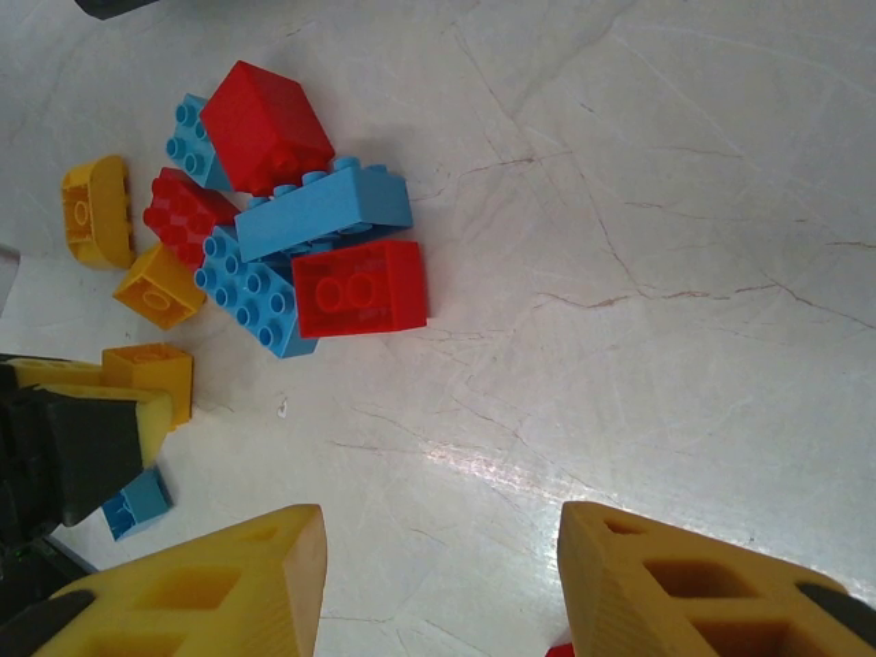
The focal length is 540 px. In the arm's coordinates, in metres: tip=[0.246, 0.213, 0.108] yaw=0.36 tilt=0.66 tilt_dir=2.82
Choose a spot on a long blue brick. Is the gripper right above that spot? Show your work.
Long blue brick: pixel (351, 205)
Going straight down, the gripper lands at: (594, 419)
Offset right in the picture ≈ -0.073 m
Offset up in the picture ≈ 0.072 m
Picture right, in the arm's axes = (cos(yaw), sin(yaw)) = (cos(0.36), sin(0.36)) = (0.936, 0.352)
Picture up, in the arm's axes = (-sin(yaw), cos(yaw)) = (-0.352, 0.936)
Move = offset right × picture right + offset up × picture up = -0.073 × (0.936, 0.352) + 0.072 × (-0.352, 0.936) = (-0.094, 0.042) m
New position = tip + move = (0.246, 0.213) + (-0.094, 0.042) = (0.152, 0.255) m
Length of the move = √((-0.094)² + 0.042²) = 0.103 m
Lined up (within 0.02 m)? 0.103 ≥ 0.02, so no
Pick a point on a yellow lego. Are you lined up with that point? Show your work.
Yellow lego: pixel (92, 188)
Going straight down, the gripper lands at: (594, 419)
Offset right in the picture ≈ -0.263 m
Offset up in the picture ≈ 0.103 m
Picture right, in the arm's axes = (cos(yaw), sin(yaw)) = (cos(0.36), sin(0.36)) = (0.936, 0.352)
Picture up, in the arm's axes = (-sin(yaw), cos(yaw)) = (-0.352, 0.936)
Move = offset right × picture right + offset up × picture up = -0.263 × (0.936, 0.352) + 0.103 × (-0.352, 0.936) = (-0.282, 0.004) m
New position = tip + move = (0.246, 0.213) + (-0.282, 0.004) = (-0.036, 0.217) m
Length of the move = √((-0.282)² + 0.004²) = 0.282 m
Lined up (within 0.02 m)? 0.282 ≥ 0.02, so no
